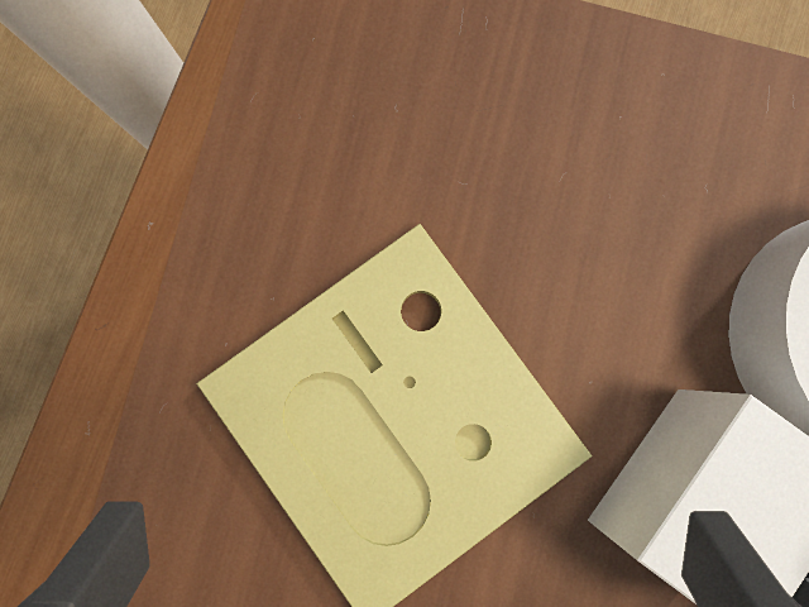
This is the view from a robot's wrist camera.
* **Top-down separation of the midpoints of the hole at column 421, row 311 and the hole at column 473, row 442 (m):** 0.063
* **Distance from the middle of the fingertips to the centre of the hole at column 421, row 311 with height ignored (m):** 0.052
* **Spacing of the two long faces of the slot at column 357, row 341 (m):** 0.006
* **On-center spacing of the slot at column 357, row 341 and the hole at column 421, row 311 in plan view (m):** 0.032
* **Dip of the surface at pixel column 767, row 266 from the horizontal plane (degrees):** 90
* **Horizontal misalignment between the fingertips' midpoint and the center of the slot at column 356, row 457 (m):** 0.026
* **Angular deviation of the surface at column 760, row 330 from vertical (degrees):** 0
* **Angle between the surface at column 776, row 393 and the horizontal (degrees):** 90
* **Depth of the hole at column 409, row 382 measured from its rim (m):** 0.004
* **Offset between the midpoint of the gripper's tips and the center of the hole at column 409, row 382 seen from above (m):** 0.020
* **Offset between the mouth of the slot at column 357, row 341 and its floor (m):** 0.007
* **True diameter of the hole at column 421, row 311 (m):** 0.018
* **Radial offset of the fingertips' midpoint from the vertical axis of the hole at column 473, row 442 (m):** 0.031
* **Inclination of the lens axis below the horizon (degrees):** 85
